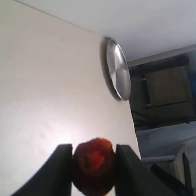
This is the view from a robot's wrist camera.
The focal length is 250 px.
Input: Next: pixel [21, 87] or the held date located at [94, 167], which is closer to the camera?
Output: the held date located at [94, 167]
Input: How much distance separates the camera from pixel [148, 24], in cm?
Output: 77.2 centimetres
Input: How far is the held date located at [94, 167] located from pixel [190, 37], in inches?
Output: 45.2 inches
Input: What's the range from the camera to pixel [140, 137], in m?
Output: 2.366 metres
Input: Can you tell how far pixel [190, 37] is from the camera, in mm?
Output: 1130 millimetres
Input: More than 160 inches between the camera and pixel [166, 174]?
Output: no
